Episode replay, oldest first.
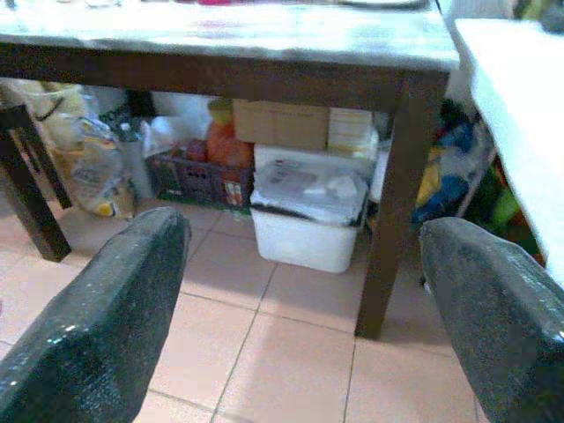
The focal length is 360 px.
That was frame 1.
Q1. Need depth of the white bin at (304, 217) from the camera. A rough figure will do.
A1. 956 millimetres or so.

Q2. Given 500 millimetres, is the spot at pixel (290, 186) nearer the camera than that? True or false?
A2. False

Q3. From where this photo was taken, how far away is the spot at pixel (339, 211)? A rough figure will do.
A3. 926 millimetres.

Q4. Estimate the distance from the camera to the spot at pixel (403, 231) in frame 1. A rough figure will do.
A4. About 672 millimetres.

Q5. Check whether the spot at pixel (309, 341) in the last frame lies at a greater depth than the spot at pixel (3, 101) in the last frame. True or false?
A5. False

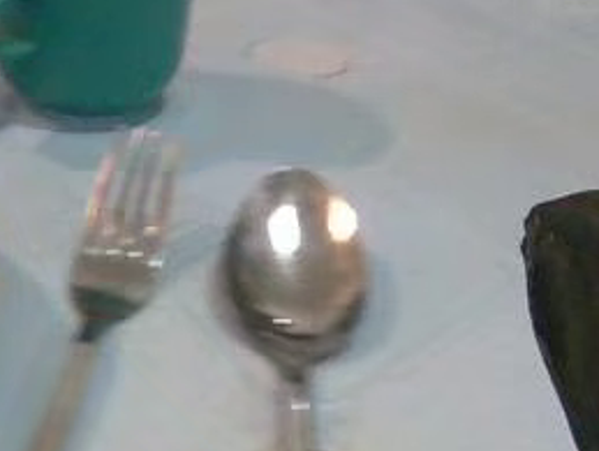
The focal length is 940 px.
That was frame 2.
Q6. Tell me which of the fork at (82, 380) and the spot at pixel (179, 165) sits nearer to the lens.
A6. It looks like the fork at (82, 380) is nearer.

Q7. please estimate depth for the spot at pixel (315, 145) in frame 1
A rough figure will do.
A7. 1102 millimetres.

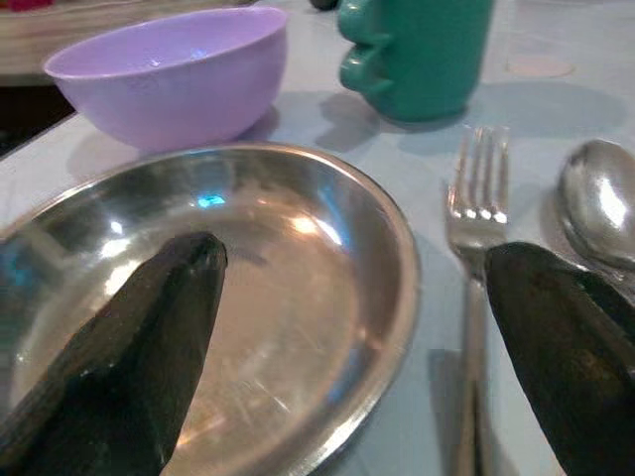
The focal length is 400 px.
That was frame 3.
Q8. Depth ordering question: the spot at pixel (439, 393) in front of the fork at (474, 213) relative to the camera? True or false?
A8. True

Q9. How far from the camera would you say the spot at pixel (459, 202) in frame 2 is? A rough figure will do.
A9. Depth: 333 millimetres.

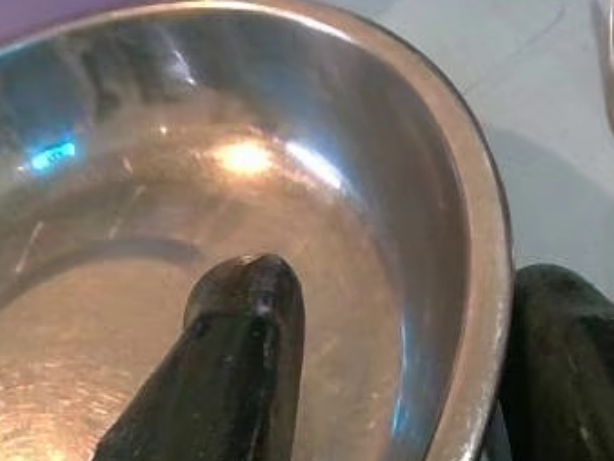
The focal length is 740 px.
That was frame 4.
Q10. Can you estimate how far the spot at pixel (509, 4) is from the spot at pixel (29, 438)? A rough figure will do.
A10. Close to 137 millimetres.

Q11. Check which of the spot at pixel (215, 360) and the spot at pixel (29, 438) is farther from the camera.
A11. The spot at pixel (29, 438) is farther.

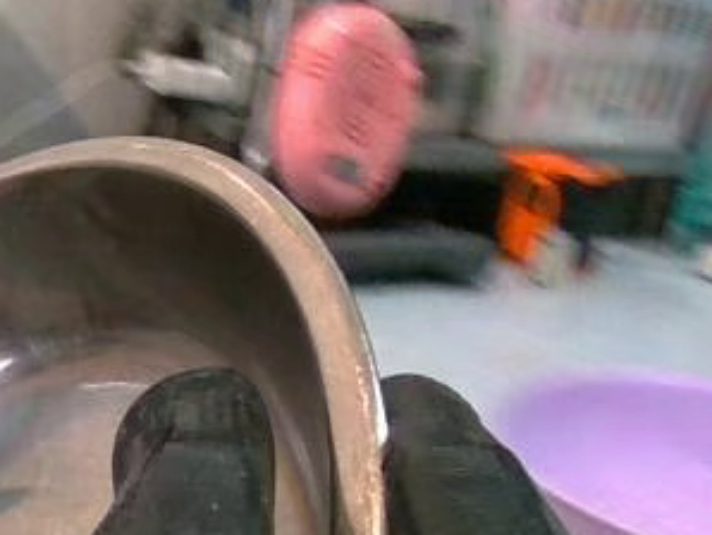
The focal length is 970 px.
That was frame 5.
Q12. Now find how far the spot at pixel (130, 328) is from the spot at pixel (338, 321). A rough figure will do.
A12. Around 71 millimetres, point to point.

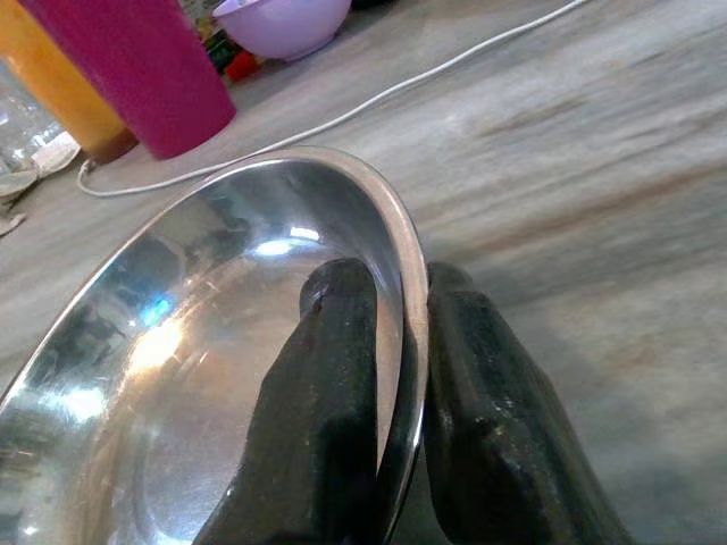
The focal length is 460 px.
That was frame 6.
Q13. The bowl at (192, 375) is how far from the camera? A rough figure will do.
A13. I'd estimate 160 millimetres.

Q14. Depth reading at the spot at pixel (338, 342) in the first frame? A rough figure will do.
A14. Roughly 892 millimetres.

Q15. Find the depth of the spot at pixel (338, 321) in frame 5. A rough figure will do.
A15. Around 99 millimetres.

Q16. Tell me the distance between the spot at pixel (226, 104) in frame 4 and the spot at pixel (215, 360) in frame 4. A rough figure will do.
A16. Around 103 millimetres, point to point.

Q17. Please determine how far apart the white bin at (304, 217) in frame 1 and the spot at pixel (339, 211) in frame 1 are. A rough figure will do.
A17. Straight line: 96 millimetres.

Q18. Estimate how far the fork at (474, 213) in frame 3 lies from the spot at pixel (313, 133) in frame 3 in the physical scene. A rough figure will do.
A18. Roughly 118 millimetres in a straight line.

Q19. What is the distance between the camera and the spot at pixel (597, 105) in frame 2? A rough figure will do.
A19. Looks like 442 millimetres.

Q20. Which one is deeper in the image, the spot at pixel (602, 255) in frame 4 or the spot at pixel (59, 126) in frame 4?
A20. The spot at pixel (59, 126) in frame 4 sits farther back.

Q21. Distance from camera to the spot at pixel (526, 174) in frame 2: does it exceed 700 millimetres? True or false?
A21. False

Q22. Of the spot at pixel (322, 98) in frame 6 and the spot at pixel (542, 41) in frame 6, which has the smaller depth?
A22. Should be the spot at pixel (542, 41) in frame 6.

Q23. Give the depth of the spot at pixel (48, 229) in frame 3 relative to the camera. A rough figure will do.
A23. 166 millimetres from the camera.

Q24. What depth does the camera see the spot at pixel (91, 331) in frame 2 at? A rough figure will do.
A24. About 233 millimetres from the camera.

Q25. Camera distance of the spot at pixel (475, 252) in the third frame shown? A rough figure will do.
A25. The depth is 155 millimetres.

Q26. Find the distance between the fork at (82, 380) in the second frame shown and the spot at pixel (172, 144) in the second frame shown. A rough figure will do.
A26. Just about 130 millimetres.

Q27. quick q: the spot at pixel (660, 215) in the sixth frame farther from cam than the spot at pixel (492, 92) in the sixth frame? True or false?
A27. False

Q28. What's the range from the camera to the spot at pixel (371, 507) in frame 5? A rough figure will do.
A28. It's roughly 79 millimetres from the lens.

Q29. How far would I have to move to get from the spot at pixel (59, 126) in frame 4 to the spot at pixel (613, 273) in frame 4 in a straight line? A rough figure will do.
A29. Somewhere around 132 millimetres.

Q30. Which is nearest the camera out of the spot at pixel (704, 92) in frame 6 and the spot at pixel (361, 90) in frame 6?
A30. The spot at pixel (704, 92) in frame 6.

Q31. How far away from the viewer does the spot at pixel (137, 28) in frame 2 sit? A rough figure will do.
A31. I'd say 320 millimetres.

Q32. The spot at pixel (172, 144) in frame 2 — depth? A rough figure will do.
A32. Looks like 330 millimetres.

